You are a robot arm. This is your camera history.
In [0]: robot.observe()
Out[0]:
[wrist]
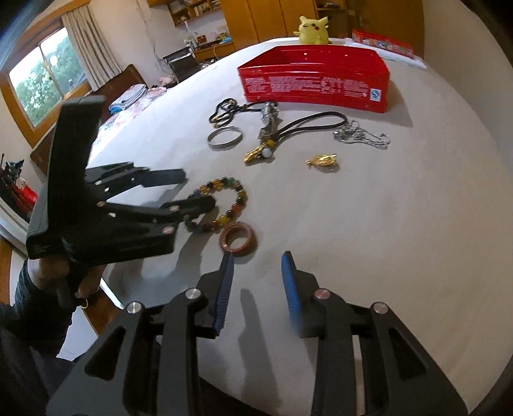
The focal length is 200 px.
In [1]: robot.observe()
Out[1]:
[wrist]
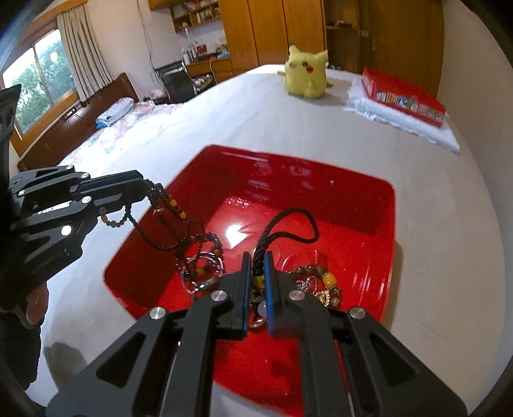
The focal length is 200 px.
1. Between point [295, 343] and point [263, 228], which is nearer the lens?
point [295, 343]
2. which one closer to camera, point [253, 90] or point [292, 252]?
point [292, 252]
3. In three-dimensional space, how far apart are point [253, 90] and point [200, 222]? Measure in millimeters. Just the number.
532
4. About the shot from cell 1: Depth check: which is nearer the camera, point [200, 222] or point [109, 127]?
point [200, 222]
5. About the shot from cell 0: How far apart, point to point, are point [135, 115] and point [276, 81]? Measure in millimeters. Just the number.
1979
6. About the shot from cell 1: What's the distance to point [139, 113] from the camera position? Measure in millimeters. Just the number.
1683
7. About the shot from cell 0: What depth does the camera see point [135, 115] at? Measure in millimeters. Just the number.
1564
